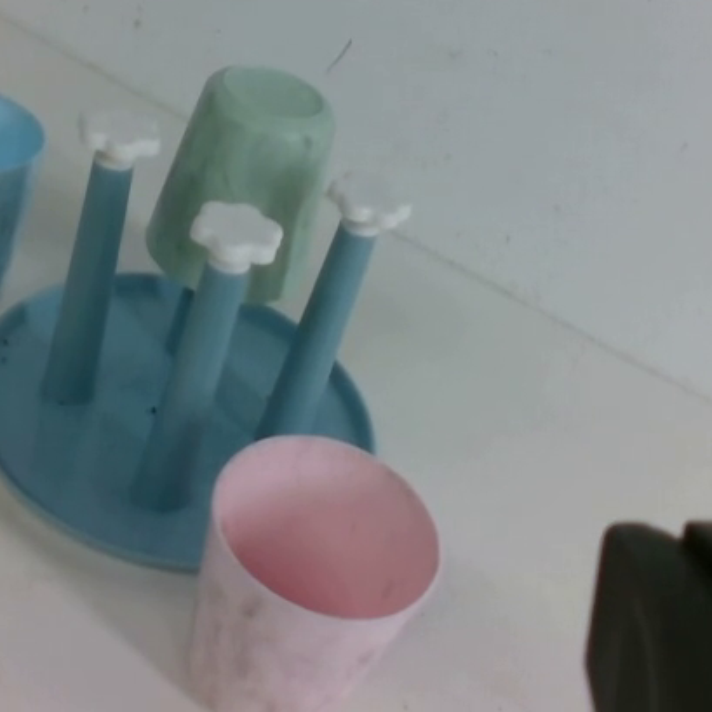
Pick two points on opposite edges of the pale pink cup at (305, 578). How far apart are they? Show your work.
True size ≈ 7.3 cm
Edges: (203, 566), (429, 593)
Apparent size = √((429 - 203)² + (593 - 566)²) = 228 px
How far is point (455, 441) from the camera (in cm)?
53.1
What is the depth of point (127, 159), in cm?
41.5
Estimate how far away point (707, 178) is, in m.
0.558
